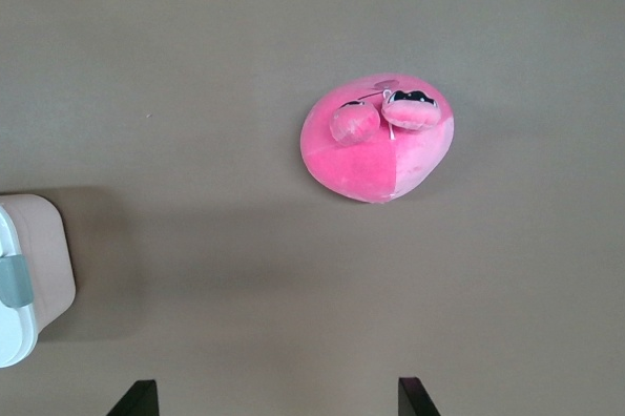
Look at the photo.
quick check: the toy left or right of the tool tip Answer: right
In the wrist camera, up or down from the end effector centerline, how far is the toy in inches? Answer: up: 5.3
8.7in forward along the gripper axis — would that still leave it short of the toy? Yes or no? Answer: Yes
